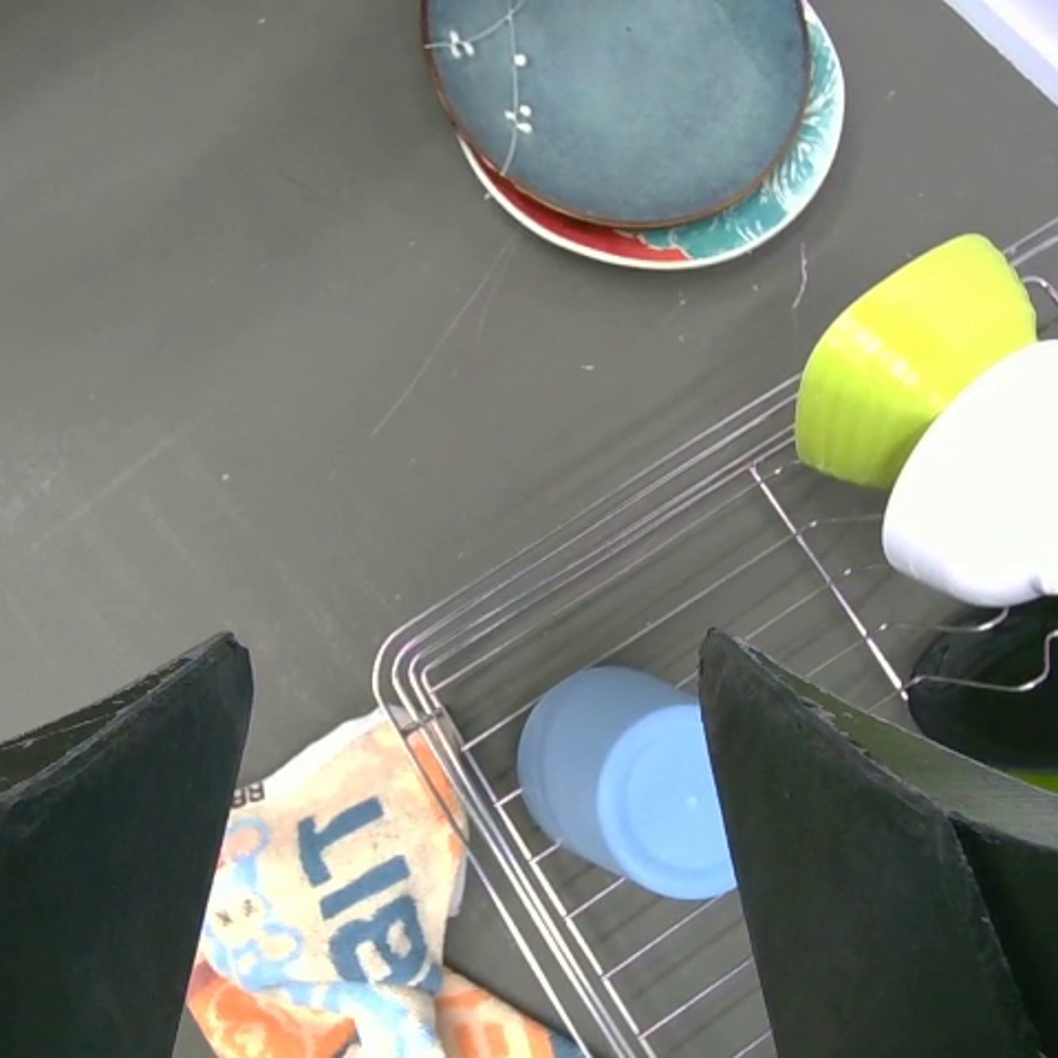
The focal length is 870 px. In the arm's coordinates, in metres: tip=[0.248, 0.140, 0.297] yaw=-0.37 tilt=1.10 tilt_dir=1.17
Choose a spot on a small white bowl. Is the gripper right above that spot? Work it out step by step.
Small white bowl: pixel (1028, 490)
Spot straight below the gripper: (438, 703)
Gap right in the picture ≈ 0.207 m
Gap up in the picture ≈ 0.073 m
Picture right, in the arm's axes = (cos(yaw), sin(yaw)) = (cos(-0.37), sin(-0.37)) = (0.932, -0.362)
Picture up, in the arm's axes = (-sin(yaw), cos(yaw)) = (0.362, 0.932)
Move = gap right × picture right + gap up × picture up = 0.207 × (0.932, -0.362) + 0.073 × (0.362, 0.932) = (0.219, -0.007) m
Goal = tip + move = (0.248, 0.140) + (0.219, -0.007) = (0.467, 0.133) m
Length of the move = √(0.219² + (-0.007)²) = 0.219 m
Lined up (within 0.02 m)? 0.219 ≥ 0.02, so no
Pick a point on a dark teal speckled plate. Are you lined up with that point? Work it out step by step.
Dark teal speckled plate: pixel (596, 104)
Spot straight below the gripper: (438, 703)
Gap right in the picture ≈ 0.079 m
Gap up in the picture ≈ 0.322 m
Picture right, in the arm's axes = (cos(yaw), sin(yaw)) = (cos(-0.37), sin(-0.37)) = (0.932, -0.362)
Picture up, in the arm's axes = (-sin(yaw), cos(yaw)) = (0.362, 0.932)
Move = gap right × picture right + gap up × picture up = 0.079 × (0.932, -0.362) + 0.322 × (0.362, 0.932) = (0.190, 0.272) m
Goal = tip + move = (0.248, 0.140) + (0.190, 0.272) = (0.438, 0.412) m
Length of the move = √(0.190² + 0.272²) = 0.332 m
Lined up (within 0.02 m)? 0.332 ≥ 0.02, so no
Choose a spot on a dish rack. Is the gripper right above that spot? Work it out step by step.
Dish rack: pixel (732, 538)
Spot straight below the gripper: (438, 703)
Gap right in the picture ≈ 0.151 m
Gap up in the picture ≈ 0.086 m
Picture right, in the arm's axes = (cos(yaw), sin(yaw)) = (cos(-0.37), sin(-0.37)) = (0.932, -0.362)
Picture up, in the arm's axes = (-sin(yaw), cos(yaw)) = (0.362, 0.932)
Move = gap right × picture right + gap up × picture up = 0.151 × (0.932, -0.362) + 0.086 × (0.362, 0.932) = (0.172, 0.025) m
Goal = tip + move = (0.248, 0.140) + (0.172, 0.025) = (0.420, 0.165) m
Length of the move = √(0.172² + 0.025²) = 0.174 m
Lined up (within 0.02 m)? 0.174 ≥ 0.02, so no
